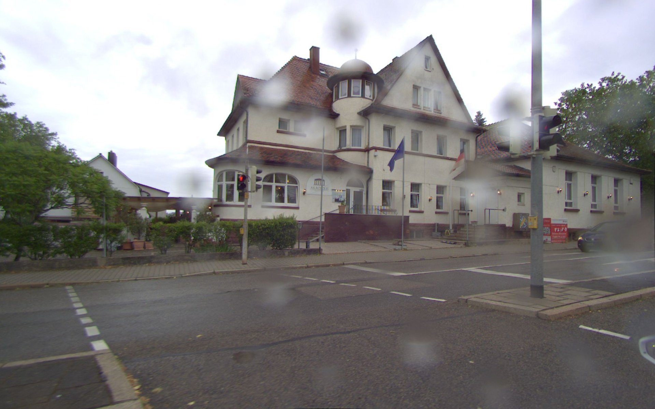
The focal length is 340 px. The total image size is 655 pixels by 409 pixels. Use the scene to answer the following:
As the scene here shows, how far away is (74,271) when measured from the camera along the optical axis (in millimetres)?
9470

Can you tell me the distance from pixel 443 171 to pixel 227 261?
17.8 metres

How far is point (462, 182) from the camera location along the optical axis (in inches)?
982

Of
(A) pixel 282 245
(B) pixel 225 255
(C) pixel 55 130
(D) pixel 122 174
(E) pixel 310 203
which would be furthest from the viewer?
(C) pixel 55 130

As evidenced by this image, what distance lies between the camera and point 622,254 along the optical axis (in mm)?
13136

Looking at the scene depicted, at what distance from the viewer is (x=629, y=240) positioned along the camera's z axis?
15.5 meters

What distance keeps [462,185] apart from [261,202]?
1553 centimetres

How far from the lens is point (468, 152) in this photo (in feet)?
83.1

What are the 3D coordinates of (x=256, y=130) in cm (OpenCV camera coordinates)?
(-449, -452, 2059)

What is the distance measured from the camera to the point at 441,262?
11.4 metres

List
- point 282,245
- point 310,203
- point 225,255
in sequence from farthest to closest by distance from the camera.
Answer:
point 310,203 > point 282,245 > point 225,255

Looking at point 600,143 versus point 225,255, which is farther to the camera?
point 600,143

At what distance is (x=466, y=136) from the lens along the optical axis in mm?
25309

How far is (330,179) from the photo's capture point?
812 inches

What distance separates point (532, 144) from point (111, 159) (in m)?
44.1

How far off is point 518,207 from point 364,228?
9.75m

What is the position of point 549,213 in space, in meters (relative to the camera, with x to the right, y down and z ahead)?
(13.96, 0.43, 21.35)

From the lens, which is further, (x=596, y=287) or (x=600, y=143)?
(x=600, y=143)

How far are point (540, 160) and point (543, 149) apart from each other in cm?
25

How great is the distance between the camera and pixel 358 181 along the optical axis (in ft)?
71.1

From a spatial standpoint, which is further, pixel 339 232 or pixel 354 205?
pixel 354 205

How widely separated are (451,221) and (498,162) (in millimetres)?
4681

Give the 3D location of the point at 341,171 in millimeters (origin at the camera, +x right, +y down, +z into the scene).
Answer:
(700, -2137, 20978)
